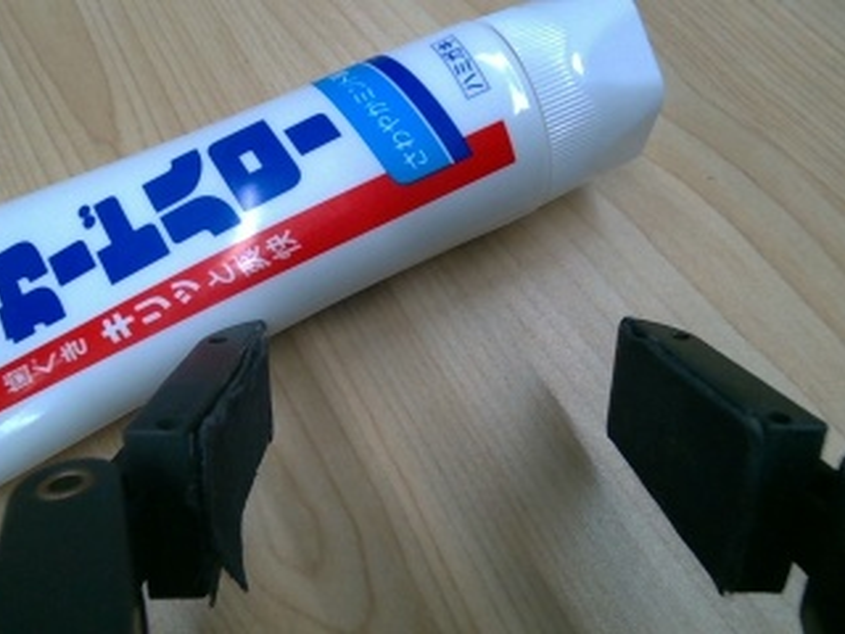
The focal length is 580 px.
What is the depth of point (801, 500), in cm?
6.5
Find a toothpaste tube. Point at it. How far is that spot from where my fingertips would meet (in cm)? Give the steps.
Where the fingertips would meet: pixel (437, 360), depth ≈ 11.2 cm
Toothpaste tube: pixel (54, 297), depth ≈ 10.1 cm
Ahead = object depth − fingertip depth = 10.1 − 11.2 = -1.1 cm
Right of the fingertips ≈ -6.9 cm
Down from the fingertips ≈ -1.2 cm
Straight-line distance = √(ahead² + right² + down²) = √((-1.1)² + (-6.9)² + (-1.2)²) = 7.1 cm
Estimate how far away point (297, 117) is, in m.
0.104
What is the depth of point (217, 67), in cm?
14.7
